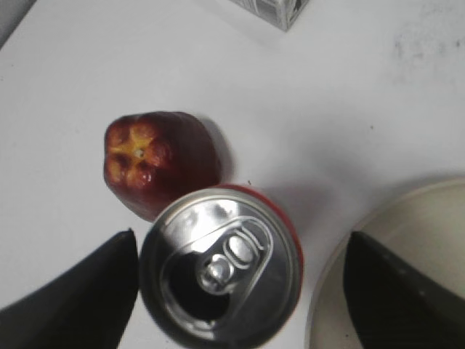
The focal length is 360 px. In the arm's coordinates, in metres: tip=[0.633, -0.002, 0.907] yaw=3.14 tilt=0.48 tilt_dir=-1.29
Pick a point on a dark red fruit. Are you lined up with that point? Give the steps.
Dark red fruit: at (160, 163)
Spot straight below the gripper: (263, 231)
Gap right in the picture ≈ -0.051 m
Gap up in the picture ≈ 0.040 m
Picture right, in the arm's axes = (cos(yaw), sin(yaw)) = (cos(3.14), sin(3.14)) = (-1.000, 0.002)
Picture up, in the arm's axes = (-sin(yaw), cos(yaw)) = (-0.002, -1.000)
Move = gap right × picture right + gap up × picture up = -0.051 × (-1.000, 0.002) + 0.040 × (-0.002, -1.000) = (0.051, -0.040) m
Goal = tip + move = (0.633, -0.002) + (0.051, -0.040) = (0.684, -0.042) m
Distance to move = √(0.051² + (-0.040)²) = 0.065 m
Lined up (within 0.02 m)? 0.065 ≥ 0.02, so no
